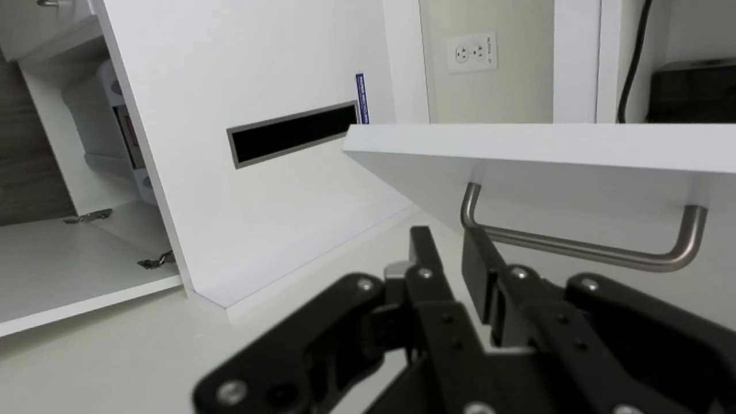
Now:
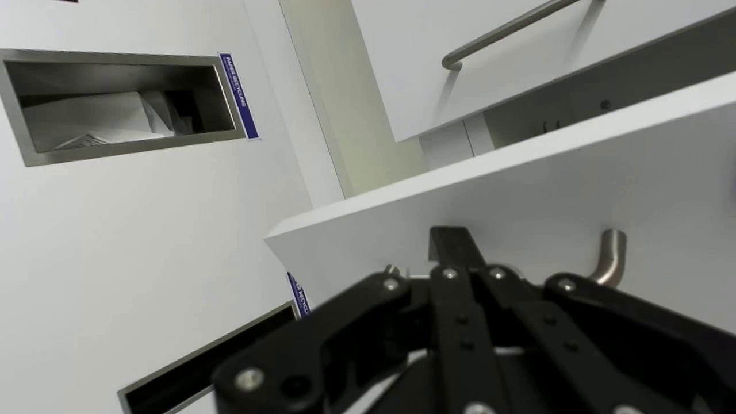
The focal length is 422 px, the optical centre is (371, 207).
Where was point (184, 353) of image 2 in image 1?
[272, 120]
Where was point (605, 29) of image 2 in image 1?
out of view
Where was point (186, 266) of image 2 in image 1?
[279, 45]
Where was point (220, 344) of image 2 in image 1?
[298, 122]
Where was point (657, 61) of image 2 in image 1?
out of view
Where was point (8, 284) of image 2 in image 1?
[151, 15]
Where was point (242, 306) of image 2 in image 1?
[317, 96]
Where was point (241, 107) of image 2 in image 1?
out of view
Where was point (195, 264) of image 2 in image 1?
[286, 45]
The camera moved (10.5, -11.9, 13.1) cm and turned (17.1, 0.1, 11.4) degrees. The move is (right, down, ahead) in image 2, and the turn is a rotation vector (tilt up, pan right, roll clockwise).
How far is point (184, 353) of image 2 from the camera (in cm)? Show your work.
In image 1: (272, 120)
Lens distortion: small
With the camera's turn undone = (272, 120) rotated by (-17.1, -0.1, -11.4) degrees = (270, 268)
Shift in x = 270 - 184 = 86 px
Pixels from centre = 270 - 371 = -101 px
Depth = (focal length * move right - pixels from centre * move ahead) / shift = (422 * 10.5 - (-101) * 13.1) / 86 = (4431 - (-1323.1)) / 86 = 5754.1 / 86 = 66.9 cm
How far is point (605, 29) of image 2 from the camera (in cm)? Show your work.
In image 1: out of view, so can't triangulate
Depth ≈ 28.0 cm
